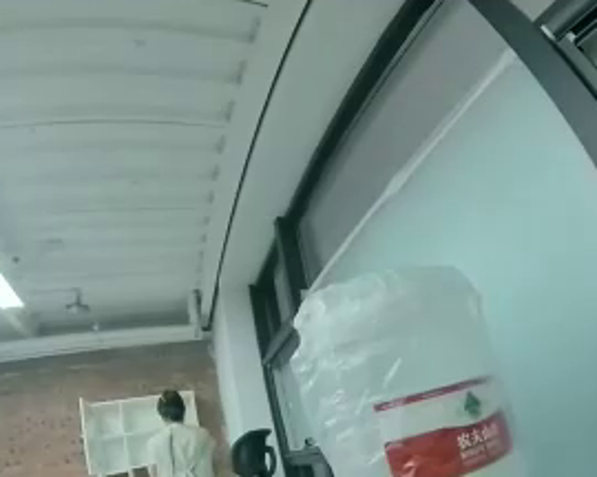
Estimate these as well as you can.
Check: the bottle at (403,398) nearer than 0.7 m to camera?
Yes.
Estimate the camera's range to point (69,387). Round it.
3.1 m.
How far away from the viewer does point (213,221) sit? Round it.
2.8 m.
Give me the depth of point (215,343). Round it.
3.5 m.
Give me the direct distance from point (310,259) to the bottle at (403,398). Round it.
1.9 m.
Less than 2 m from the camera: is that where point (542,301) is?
Yes.
